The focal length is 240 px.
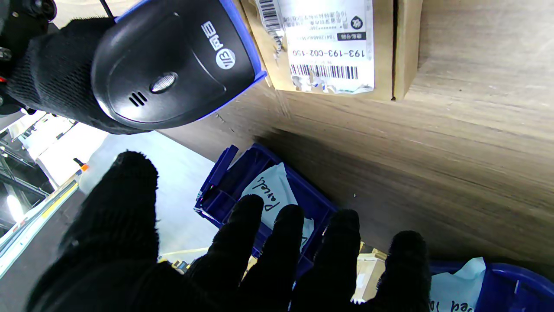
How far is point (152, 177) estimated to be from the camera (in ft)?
0.270

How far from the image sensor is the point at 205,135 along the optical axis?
56.5 centimetres

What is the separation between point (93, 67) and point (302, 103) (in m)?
0.190

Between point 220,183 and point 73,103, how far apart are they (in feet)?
0.709

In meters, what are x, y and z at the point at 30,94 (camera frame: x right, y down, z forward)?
(-0.170, -0.048, 0.168)

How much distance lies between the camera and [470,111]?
0.163m

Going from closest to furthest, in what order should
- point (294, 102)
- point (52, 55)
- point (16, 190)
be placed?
point (52, 55) → point (294, 102) → point (16, 190)

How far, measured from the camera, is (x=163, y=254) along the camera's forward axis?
0.653 meters

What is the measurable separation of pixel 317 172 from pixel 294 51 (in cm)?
22.6

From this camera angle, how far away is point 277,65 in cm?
18.4

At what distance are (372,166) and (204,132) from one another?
0.393 meters

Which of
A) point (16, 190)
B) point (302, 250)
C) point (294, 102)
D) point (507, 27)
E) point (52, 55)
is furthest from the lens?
point (16, 190)

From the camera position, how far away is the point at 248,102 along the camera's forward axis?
1.068ft

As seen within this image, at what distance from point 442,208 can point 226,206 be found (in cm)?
26.2

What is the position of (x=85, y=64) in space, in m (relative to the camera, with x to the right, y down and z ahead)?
(-0.113, -0.059, 0.147)

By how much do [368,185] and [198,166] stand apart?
24.19 inches

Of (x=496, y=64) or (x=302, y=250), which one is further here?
(x=302, y=250)

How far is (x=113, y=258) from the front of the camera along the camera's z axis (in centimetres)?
5.6

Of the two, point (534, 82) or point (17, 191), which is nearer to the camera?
point (534, 82)

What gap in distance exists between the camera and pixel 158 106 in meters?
0.139

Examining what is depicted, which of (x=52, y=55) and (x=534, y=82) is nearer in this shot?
(x=534, y=82)

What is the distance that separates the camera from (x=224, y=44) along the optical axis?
0.127m

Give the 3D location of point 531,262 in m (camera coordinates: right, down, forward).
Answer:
(0.276, 0.106, 0.240)
